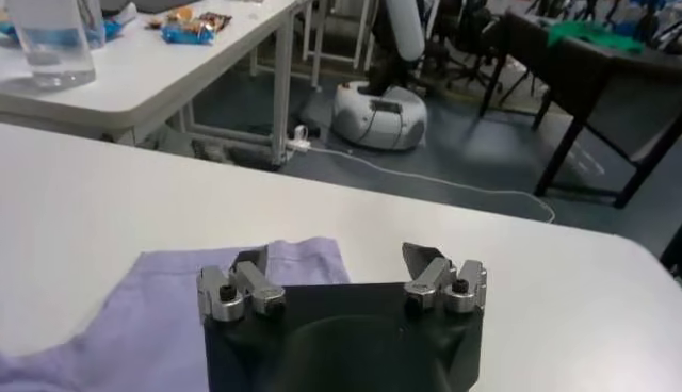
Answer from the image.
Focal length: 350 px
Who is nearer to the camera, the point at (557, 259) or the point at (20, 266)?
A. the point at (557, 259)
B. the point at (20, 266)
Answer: B
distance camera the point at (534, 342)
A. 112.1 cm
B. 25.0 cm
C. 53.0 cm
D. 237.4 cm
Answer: B
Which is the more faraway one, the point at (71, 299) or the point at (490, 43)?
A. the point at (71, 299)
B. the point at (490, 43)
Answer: B
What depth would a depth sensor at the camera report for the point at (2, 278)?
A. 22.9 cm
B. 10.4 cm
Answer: A
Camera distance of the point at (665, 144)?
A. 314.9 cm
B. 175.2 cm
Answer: B
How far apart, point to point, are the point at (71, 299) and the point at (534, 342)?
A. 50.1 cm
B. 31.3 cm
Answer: B
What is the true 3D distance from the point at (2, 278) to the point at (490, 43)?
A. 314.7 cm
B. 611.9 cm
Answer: A
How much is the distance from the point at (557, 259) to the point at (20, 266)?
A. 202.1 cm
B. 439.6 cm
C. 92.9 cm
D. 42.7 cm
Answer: D
